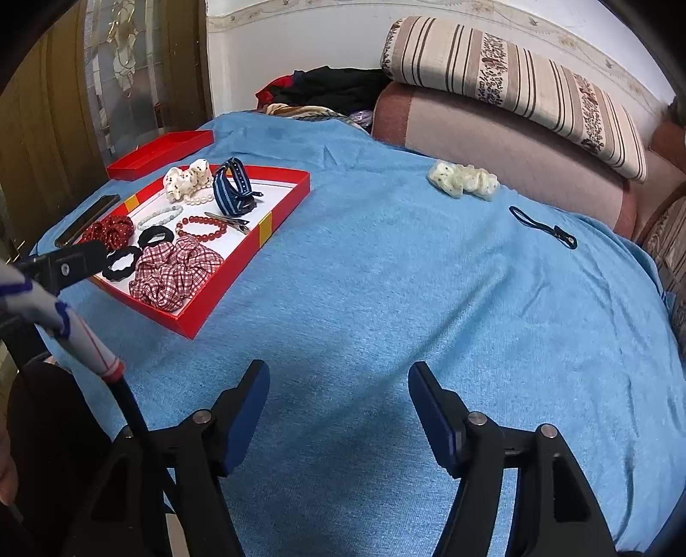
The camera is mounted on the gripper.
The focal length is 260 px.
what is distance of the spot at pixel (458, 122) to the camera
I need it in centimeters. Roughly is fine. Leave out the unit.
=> 47
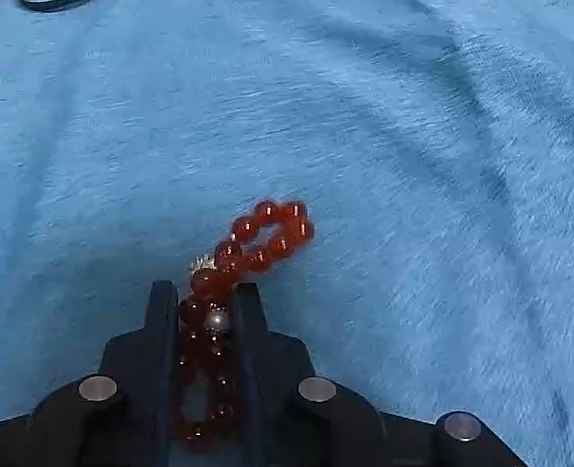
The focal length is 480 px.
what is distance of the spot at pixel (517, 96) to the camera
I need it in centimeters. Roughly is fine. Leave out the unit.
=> 14
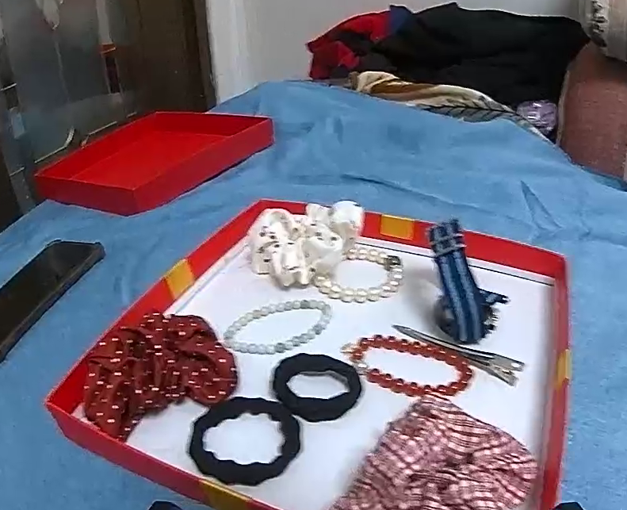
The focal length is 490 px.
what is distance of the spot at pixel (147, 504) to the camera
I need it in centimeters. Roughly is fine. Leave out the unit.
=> 21
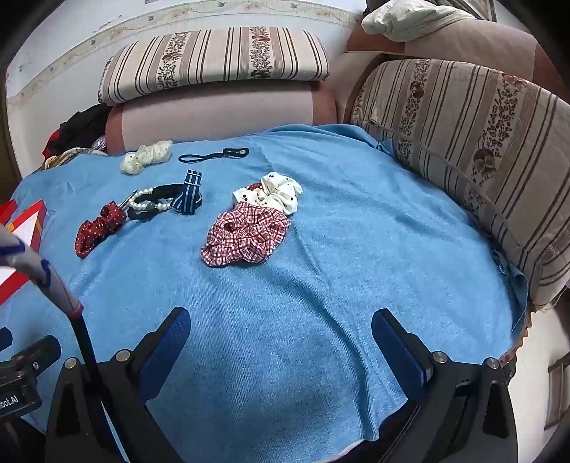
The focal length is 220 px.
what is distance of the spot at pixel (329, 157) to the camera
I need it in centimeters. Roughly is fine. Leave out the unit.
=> 44
